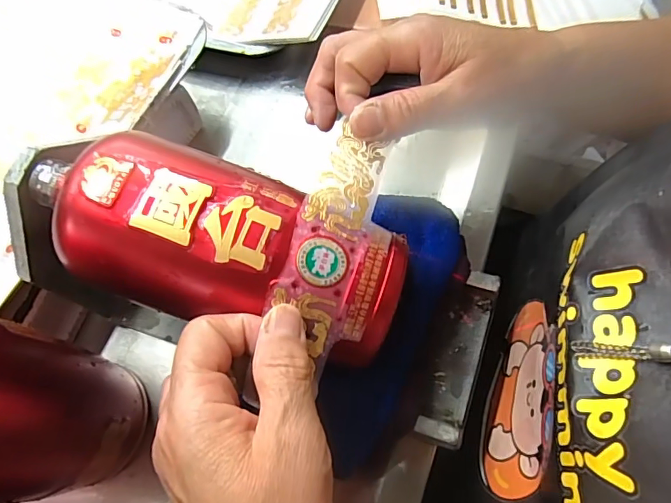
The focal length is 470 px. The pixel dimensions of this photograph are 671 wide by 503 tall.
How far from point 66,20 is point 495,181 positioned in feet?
1.190

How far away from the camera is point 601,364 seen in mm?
205

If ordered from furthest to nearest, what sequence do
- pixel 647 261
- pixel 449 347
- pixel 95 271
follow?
pixel 449 347, pixel 95 271, pixel 647 261

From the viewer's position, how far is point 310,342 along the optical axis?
210 millimetres

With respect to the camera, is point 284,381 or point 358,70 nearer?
point 284,381

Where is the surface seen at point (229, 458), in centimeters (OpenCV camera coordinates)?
(-3.6, 7.1, 16.1)

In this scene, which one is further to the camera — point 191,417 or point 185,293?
point 185,293

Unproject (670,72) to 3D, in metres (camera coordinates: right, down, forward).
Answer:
(0.185, -0.099, 0.264)

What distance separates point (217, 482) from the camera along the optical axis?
6.19 inches

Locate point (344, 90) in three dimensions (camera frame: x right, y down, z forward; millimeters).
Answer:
(5, -82, 244)

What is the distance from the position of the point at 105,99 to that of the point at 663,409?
0.381 m

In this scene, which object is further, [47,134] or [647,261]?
[47,134]

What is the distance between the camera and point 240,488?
0.155 meters

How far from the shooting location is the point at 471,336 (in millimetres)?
297

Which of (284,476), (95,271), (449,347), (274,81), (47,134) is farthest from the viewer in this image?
(274,81)

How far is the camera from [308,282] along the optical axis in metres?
0.210

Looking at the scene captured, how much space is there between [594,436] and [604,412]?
1.1 centimetres

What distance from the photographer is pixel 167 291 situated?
22.6cm

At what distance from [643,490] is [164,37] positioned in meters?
0.394

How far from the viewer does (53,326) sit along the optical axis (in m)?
0.330

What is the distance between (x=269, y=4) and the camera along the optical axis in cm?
42.1

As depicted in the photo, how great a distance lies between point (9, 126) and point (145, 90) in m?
0.115

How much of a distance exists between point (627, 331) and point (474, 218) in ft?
0.492
